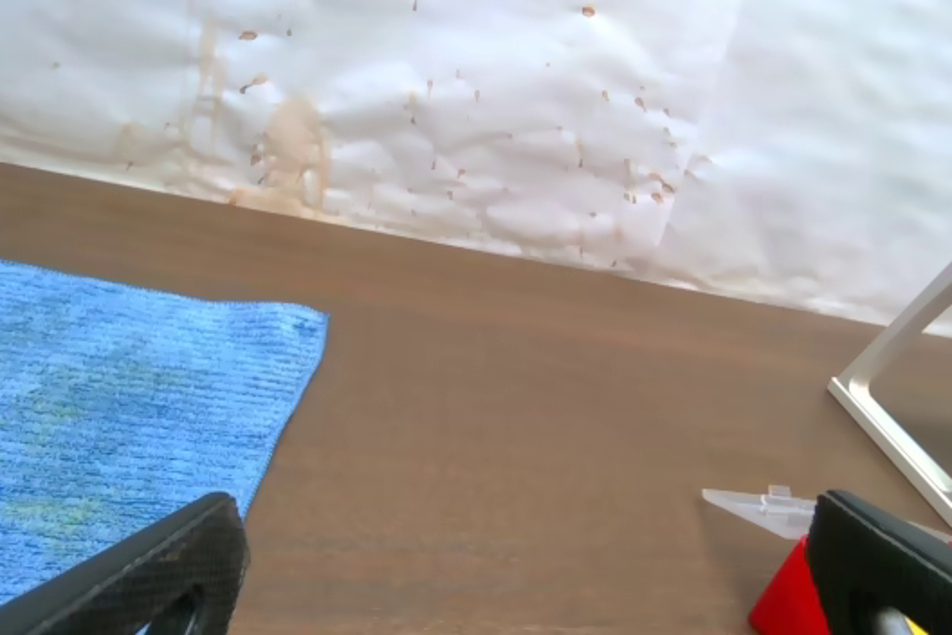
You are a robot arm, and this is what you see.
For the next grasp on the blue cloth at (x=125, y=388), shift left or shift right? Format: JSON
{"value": "left"}
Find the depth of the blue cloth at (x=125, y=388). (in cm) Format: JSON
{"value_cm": 32.7}
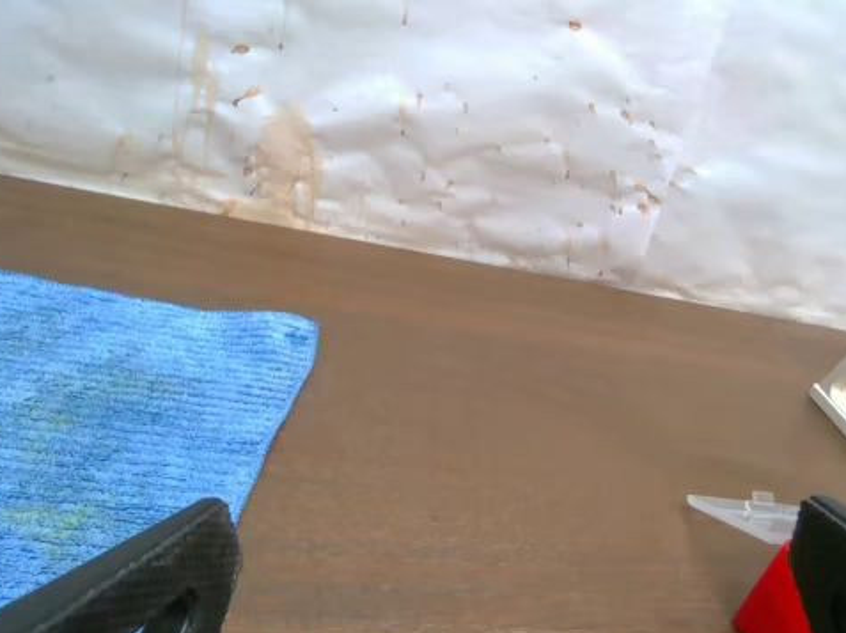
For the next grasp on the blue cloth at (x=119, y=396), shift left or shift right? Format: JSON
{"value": "left"}
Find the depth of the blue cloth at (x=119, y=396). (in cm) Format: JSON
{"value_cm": 32.7}
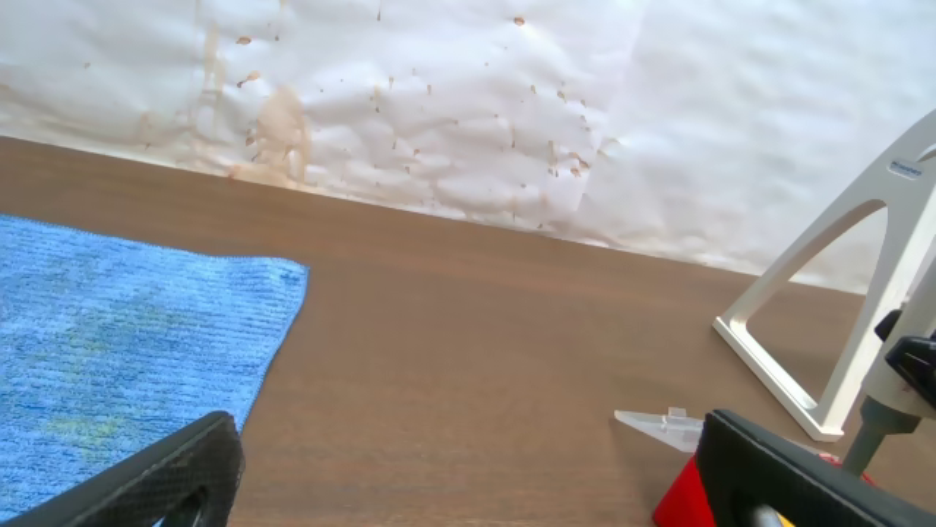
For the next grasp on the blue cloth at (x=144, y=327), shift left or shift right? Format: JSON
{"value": "left"}
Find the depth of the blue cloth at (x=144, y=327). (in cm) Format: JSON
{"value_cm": 32.7}
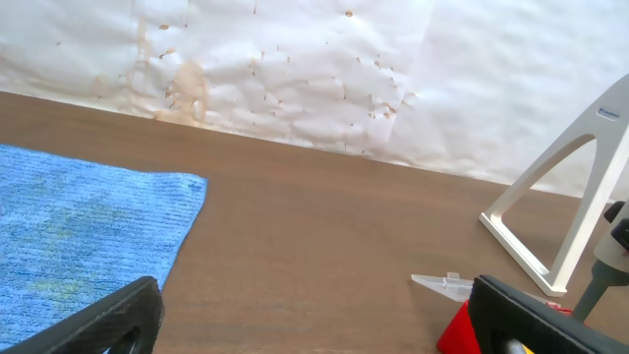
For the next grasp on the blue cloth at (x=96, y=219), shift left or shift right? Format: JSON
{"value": "left"}
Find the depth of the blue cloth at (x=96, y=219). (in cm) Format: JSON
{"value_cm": 32.7}
